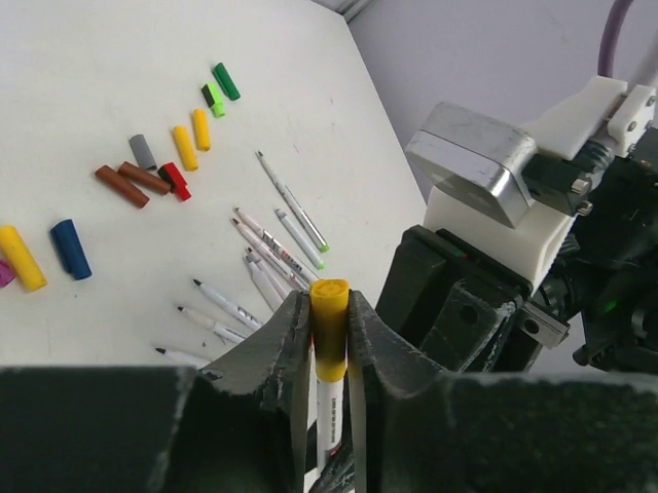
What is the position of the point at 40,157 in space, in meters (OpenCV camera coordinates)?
(-0.206, -0.066, 0.285)

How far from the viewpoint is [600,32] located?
56.9 centimetres

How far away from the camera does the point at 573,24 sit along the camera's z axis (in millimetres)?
585

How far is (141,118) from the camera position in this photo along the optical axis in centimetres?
35.7

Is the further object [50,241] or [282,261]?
[282,261]

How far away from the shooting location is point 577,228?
0.637 feet

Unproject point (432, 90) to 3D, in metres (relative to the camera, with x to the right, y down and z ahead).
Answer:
(0.185, -0.288, 0.724)

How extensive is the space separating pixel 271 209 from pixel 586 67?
51.5cm

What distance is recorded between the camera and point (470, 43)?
2.206ft

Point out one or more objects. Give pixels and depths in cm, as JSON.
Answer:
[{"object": "yellow cap", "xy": [330, 345], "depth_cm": 13.1}, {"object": "desk", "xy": [92, 51], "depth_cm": 34.4}]

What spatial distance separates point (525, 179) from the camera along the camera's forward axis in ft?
0.445

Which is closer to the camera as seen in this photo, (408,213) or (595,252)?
(595,252)

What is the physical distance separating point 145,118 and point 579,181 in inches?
13.75

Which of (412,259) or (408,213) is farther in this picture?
(408,213)

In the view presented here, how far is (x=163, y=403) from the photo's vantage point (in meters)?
0.033

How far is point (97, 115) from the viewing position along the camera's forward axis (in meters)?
0.327

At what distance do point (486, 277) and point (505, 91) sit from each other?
0.601 meters

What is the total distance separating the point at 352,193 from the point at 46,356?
40.1 centimetres
